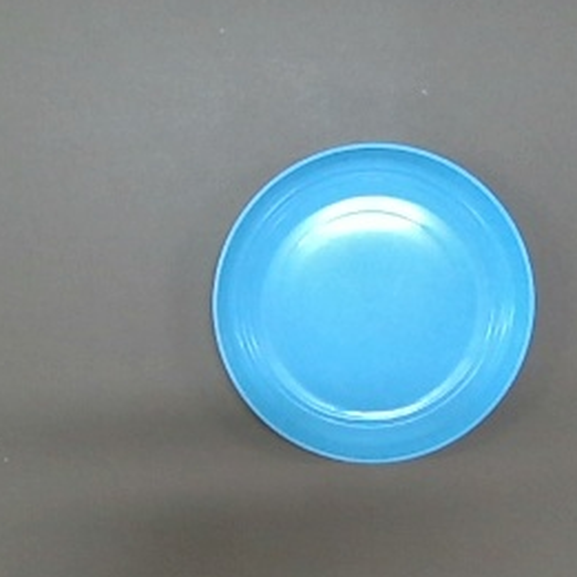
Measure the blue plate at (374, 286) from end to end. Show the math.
Actual size ≈ 19.8 cm
Opposite edges: (213, 302), (533, 302)
Size in pixels = 533 - 213 = 320 px
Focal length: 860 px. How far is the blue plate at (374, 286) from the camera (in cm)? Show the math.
Depth = focal length * actual size / size in pixels = 860 * 19.8 / 320 = 53.2 cm
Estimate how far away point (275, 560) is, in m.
0.57
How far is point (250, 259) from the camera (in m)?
0.54
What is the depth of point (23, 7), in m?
0.53
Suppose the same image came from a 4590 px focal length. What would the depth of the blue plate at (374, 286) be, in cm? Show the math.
Depth = focal length * actual size / size in pixels = 4590 * 19.8 / 320 = 284.0 cm
